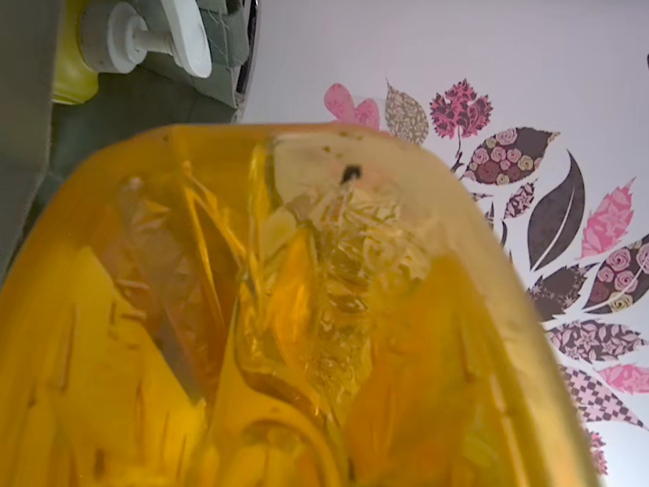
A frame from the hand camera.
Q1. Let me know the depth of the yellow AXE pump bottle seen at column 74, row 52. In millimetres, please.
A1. Approx. 227 millimetres

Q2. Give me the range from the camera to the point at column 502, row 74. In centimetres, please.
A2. Approx. 74.6 centimetres

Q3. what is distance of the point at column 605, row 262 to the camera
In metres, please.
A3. Approx. 0.761 metres

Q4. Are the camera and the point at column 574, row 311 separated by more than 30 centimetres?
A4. Yep

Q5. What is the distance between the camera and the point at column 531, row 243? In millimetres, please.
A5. Approx. 769 millimetres

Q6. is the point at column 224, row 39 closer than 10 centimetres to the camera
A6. Nope

